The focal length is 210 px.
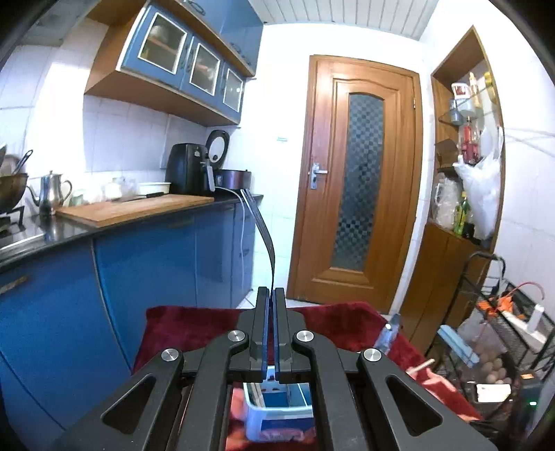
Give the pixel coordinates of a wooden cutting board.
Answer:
(134, 208)

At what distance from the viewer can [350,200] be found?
138.0 centimetres

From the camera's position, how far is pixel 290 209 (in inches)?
59.71

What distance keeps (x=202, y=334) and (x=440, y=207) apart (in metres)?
1.356

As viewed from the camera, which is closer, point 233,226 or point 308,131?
point 233,226

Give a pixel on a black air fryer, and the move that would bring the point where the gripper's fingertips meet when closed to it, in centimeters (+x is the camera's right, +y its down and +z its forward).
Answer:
(187, 173), offset (-44.1, -36.5, 88.6)

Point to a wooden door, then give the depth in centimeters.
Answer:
[361,180], 133.2 centimeters

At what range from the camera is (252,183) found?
154.2cm

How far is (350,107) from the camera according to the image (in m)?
1.214

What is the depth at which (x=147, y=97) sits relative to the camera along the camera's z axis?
758mm

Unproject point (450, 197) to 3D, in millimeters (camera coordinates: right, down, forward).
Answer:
(1046, -239, 927)

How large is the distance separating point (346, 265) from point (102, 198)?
1527 mm

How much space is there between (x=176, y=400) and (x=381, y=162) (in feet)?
5.071

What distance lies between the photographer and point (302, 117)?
133.1 centimetres

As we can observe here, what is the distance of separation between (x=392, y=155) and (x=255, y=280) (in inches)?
55.65

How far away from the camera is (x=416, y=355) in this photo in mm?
343

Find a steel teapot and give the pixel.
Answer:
[50, 193]

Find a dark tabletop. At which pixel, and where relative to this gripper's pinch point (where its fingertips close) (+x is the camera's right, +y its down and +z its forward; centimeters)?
(114, 227), offset (-41.8, -6.1, 32.5)

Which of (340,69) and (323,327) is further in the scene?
(340,69)

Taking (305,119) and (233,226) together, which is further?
(305,119)

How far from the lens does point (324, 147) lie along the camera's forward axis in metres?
1.330

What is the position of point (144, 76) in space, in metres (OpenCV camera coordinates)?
(-0.509, -0.640, 0.554)
